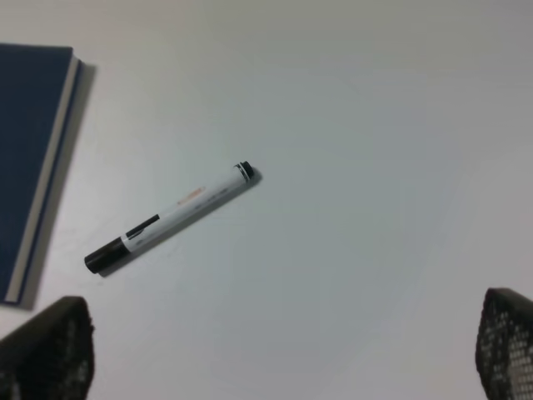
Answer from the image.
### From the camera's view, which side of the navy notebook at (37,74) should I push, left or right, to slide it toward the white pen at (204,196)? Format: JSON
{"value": "left"}

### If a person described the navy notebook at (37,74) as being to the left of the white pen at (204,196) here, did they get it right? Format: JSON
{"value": "yes"}

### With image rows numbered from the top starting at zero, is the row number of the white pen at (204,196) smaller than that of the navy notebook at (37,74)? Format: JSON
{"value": "no"}

